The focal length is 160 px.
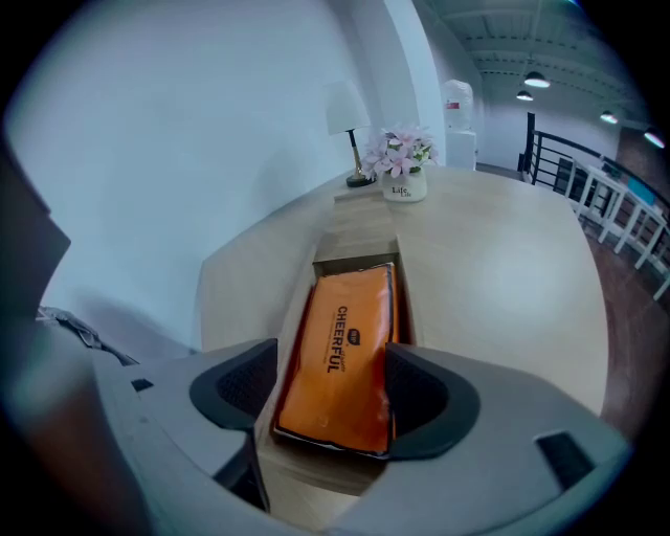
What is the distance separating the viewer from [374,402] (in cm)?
8.1

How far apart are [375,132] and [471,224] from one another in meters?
0.951

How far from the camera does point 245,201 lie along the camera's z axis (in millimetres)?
584

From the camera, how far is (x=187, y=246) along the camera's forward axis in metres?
0.502

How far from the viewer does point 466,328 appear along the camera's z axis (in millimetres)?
152

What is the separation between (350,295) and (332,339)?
42 mm

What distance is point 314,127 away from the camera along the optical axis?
608 mm

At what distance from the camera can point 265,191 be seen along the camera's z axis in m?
0.617

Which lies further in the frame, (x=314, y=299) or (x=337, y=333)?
(x=314, y=299)

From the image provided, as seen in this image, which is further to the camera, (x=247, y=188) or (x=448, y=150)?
(x=448, y=150)

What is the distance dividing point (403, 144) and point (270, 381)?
0.410 m

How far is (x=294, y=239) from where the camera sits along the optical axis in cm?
41.7

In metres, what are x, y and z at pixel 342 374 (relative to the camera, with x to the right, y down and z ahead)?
(0.007, 0.072, 0.094)

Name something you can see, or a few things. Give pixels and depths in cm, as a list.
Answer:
- orange tissue pack [339, 335]: 11.4 cm
- wooden container [356, 247]: 19.4 cm

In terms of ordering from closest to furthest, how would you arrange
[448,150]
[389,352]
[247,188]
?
[389,352], [247,188], [448,150]

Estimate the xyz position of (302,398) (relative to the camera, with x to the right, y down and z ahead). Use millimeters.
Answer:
(-22, 92, 91)

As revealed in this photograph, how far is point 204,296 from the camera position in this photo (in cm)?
36.6

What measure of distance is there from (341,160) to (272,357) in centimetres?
94.7
